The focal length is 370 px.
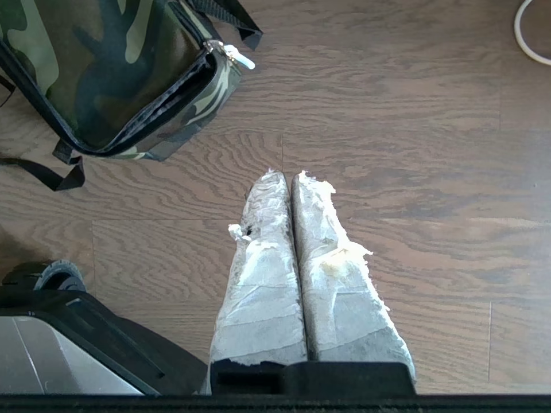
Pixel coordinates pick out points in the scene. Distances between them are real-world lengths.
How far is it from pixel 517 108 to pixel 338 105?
258mm

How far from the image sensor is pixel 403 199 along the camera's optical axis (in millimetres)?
562

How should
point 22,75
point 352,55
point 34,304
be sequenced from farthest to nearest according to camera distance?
point 352,55 → point 22,75 → point 34,304

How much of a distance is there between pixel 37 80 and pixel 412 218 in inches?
20.54

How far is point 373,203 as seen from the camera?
563 mm

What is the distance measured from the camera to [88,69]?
396 mm

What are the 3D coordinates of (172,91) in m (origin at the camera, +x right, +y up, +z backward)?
(-0.111, 0.123, -0.394)

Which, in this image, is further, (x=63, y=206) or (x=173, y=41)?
(x=63, y=206)

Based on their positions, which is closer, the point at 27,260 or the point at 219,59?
the point at 219,59

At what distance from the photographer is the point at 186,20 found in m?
0.388

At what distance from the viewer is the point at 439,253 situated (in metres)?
0.568

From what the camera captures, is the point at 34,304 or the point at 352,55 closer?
the point at 34,304

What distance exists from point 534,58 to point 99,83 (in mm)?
588

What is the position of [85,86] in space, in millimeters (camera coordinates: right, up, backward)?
(-210, 132, -399)

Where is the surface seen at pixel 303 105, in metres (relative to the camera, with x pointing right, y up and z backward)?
(0.041, 0.148, -0.555)

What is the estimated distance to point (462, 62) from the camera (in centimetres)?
55.0

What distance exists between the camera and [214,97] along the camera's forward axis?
45.7 cm

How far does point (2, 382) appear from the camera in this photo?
12.94 inches

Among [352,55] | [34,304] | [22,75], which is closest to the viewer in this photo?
[34,304]

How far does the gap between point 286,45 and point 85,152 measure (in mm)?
324

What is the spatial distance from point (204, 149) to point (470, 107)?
0.395 m

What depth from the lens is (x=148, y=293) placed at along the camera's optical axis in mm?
575

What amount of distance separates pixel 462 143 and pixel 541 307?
10.94 inches
